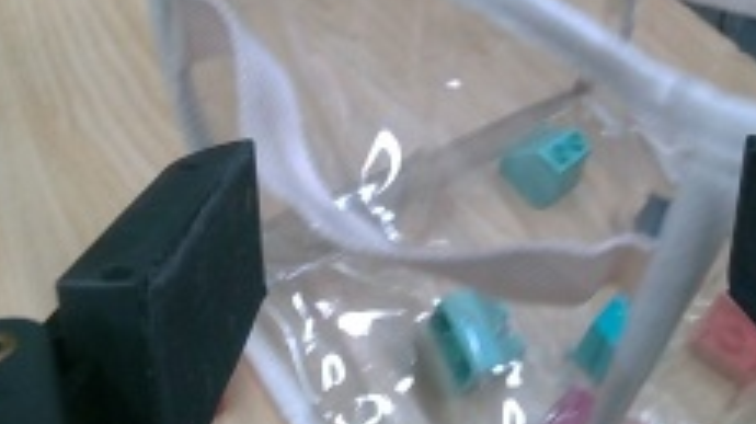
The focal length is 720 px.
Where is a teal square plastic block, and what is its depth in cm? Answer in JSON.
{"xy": [540, 162], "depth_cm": 34.8}
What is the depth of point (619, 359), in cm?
13.3
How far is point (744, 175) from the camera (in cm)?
10.2
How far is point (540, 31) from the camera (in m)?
0.14
